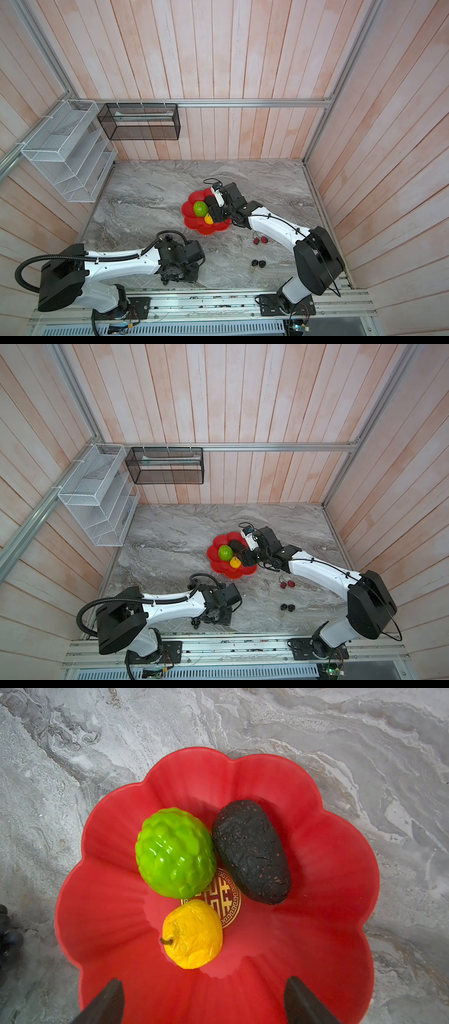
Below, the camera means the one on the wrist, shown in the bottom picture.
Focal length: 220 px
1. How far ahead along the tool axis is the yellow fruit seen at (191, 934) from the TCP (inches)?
Approximately 2.5in.
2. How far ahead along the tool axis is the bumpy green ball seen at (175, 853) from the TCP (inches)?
Approximately 3.6in.
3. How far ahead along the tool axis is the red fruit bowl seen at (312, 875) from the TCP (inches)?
Approximately 4.3in.
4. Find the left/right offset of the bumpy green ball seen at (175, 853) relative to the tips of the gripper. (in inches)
Left 0.7in.
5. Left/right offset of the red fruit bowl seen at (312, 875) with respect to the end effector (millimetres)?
Right 99mm.
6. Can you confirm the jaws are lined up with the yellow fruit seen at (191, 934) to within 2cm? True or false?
False.
